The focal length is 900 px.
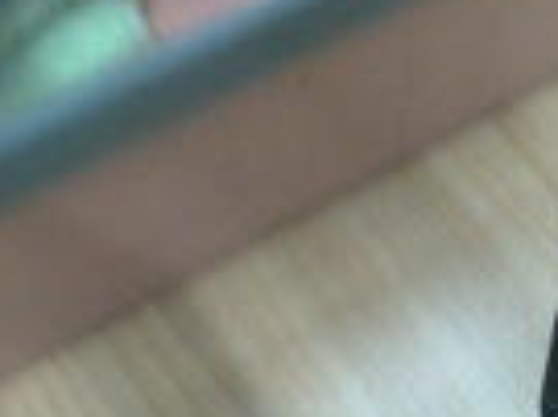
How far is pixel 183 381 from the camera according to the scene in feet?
0.668

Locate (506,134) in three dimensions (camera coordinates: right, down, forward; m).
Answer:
(0.057, -0.019, 0.243)

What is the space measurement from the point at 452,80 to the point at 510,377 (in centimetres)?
6.7

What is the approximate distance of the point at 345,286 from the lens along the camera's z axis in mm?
218

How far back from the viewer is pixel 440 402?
203 mm

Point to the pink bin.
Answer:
(411, 10)

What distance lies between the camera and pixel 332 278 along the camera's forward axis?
0.219 metres

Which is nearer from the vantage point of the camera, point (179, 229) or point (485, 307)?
point (179, 229)

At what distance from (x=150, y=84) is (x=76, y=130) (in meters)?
0.014

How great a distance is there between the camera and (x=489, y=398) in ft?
0.668

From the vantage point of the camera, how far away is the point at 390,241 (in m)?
0.224

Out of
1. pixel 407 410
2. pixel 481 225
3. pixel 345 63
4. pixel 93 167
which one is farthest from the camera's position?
pixel 481 225

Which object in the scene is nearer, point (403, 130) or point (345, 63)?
point (345, 63)

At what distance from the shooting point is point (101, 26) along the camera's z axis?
21.1 cm

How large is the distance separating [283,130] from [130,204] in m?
0.035

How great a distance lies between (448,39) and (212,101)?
0.215ft

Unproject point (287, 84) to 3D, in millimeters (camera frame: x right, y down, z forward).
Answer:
(1, -23, 170)

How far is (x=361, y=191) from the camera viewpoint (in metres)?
0.232
